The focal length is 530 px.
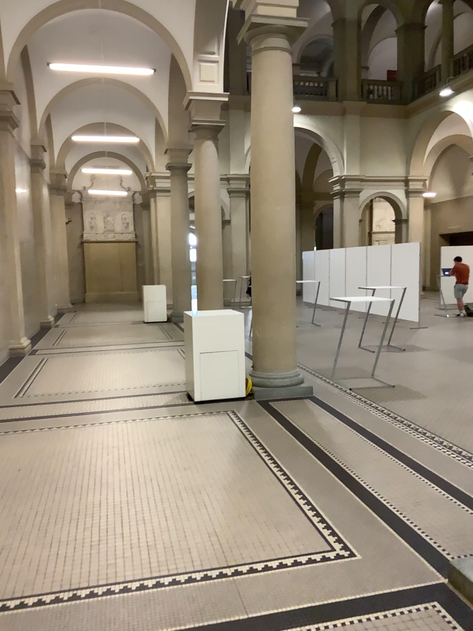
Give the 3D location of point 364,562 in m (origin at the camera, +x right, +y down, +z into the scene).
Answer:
(0.67, 1.31, 2.73)

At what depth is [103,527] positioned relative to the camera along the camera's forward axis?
3133 mm

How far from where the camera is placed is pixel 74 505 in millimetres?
3424

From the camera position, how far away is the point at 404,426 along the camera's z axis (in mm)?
4820

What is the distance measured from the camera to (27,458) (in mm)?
4234

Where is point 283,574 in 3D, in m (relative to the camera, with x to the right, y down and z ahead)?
(0.24, 1.33, 2.64)

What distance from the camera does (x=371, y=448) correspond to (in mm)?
4297

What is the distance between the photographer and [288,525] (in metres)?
3.13

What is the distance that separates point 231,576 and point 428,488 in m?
1.62

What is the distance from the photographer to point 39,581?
263cm

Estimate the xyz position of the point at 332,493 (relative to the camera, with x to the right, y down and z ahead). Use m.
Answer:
(0.65, 1.24, 3.54)

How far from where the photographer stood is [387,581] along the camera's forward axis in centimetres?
255

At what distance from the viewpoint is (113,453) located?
4320 mm

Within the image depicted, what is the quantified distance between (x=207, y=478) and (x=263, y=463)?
1.62ft
